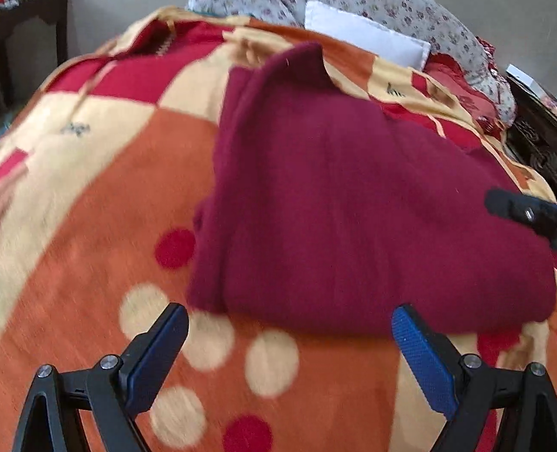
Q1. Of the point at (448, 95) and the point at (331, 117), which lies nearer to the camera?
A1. point at (331, 117)

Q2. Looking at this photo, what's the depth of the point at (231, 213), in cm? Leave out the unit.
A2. 14.4

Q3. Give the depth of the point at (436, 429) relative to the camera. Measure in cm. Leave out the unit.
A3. 11.9

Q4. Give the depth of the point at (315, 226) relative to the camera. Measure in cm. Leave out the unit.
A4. 16.4

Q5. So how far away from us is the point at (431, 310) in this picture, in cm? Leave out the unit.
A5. 15.9

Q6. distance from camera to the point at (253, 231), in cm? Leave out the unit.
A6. 14.6

